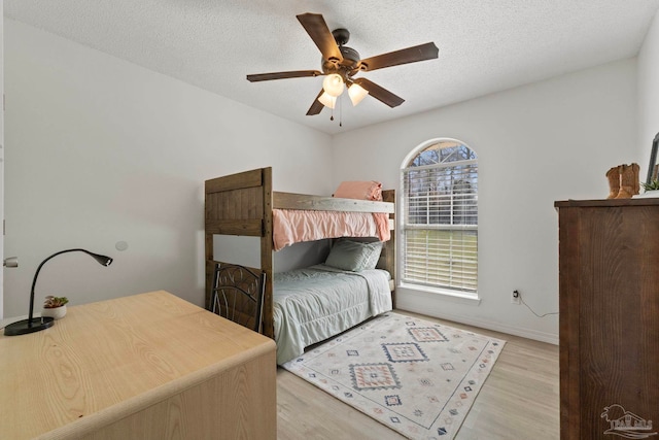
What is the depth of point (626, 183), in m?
1.137
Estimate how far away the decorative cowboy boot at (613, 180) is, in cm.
120.7
